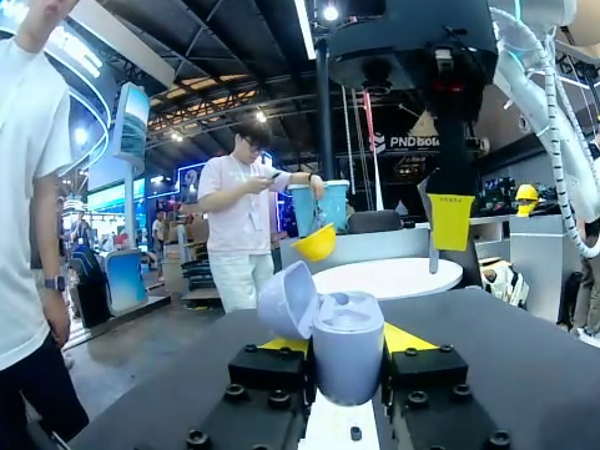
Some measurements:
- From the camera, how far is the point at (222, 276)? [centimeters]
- Roughly 122.6 cm from the viewpoint.
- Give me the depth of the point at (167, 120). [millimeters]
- Maybe 5777 mm.
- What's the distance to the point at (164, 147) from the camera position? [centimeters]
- It's 618.4 cm away.
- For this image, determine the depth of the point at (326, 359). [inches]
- That's 3.4 in.
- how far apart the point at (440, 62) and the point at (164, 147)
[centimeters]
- About 742.7 cm, straight-line.
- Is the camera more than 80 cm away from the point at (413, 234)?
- yes
